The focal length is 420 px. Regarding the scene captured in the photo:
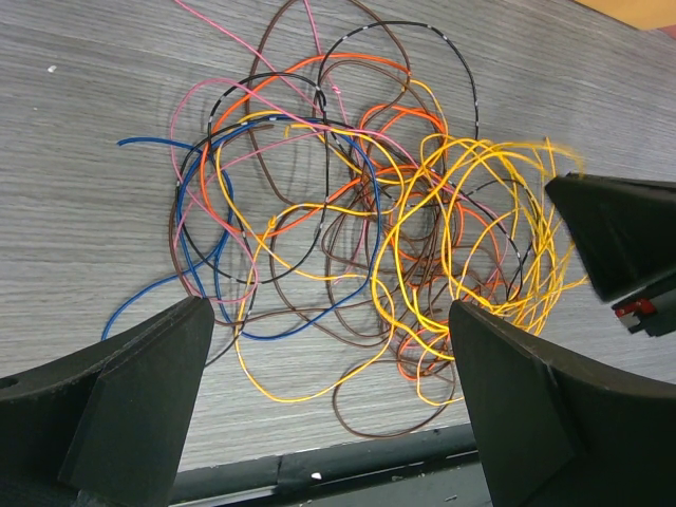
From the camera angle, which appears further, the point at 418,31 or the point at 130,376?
the point at 418,31

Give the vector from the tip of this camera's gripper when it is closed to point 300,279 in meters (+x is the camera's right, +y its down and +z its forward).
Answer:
(-0.020, -0.004, 0.102)

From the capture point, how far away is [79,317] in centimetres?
20.6

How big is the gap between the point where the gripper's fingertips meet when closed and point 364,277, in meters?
0.111

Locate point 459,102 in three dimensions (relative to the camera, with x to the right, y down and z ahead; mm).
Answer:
(78, -99, 267)

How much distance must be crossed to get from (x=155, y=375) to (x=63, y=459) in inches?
1.36

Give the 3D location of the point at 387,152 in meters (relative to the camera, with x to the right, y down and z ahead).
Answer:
(0.029, -0.063, 0.255)

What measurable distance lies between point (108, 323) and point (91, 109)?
0.105 metres

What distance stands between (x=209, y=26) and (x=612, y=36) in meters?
0.295

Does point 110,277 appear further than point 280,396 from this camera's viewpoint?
No

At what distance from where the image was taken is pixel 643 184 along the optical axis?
22.6 cm

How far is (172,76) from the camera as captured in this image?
19.7cm

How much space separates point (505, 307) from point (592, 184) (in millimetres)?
114

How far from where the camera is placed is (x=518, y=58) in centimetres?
27.8

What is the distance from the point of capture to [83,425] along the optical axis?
0.073 m

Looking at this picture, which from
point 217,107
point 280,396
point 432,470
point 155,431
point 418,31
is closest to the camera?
point 155,431

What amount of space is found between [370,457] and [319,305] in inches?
5.67

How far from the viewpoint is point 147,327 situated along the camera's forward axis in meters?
0.105

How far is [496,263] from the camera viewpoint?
314mm

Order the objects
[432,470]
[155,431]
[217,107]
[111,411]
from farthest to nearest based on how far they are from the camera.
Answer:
1. [432,470]
2. [217,107]
3. [155,431]
4. [111,411]

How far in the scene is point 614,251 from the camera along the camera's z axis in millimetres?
225

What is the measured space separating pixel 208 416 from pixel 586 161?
0.337m

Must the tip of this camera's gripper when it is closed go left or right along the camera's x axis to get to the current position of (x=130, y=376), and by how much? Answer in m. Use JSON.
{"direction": "left", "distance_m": 0.042}

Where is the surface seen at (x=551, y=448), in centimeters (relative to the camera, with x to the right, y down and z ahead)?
(4.1, 3.7, 7.9)

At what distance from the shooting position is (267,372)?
257 mm

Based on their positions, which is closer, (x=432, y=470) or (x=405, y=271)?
(x=405, y=271)

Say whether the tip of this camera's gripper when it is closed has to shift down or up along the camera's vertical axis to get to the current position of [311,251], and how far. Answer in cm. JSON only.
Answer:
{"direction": "up", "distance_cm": 2.1}
